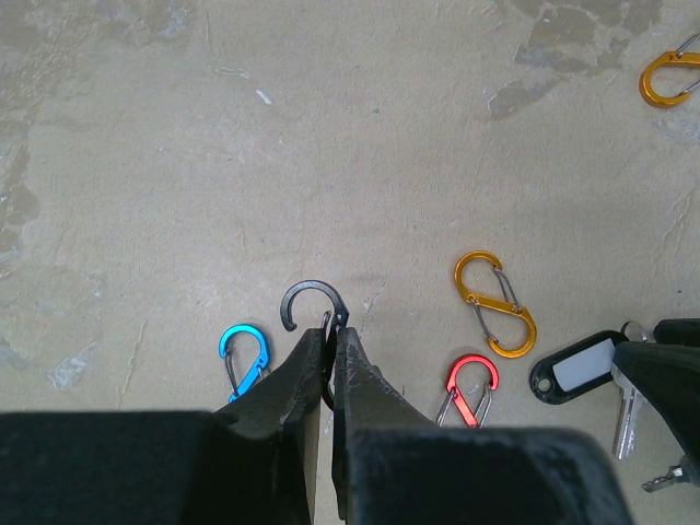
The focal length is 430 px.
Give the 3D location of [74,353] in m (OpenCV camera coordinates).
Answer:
(-0.135, 0.042, 0.202)

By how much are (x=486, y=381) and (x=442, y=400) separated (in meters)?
0.02

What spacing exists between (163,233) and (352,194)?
3.61 inches

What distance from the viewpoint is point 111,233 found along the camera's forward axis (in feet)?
0.66

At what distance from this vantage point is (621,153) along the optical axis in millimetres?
193

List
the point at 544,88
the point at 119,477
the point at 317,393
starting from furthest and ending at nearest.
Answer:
the point at 544,88
the point at 317,393
the point at 119,477

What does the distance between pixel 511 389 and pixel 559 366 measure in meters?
0.02

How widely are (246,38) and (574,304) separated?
19.7cm

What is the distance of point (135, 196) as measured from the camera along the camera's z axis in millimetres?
202

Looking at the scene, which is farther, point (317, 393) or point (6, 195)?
point (6, 195)

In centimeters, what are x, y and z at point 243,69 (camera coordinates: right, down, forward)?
(-5.3, -9.3, 20.1)

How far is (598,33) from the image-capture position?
0.19 meters

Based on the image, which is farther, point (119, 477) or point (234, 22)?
point (234, 22)

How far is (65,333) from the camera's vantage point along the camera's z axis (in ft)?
0.66

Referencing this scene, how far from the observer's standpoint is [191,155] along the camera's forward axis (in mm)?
201

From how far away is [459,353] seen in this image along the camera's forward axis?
0.19 metres

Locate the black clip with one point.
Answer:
[306, 288]

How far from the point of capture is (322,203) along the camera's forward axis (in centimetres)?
19.8
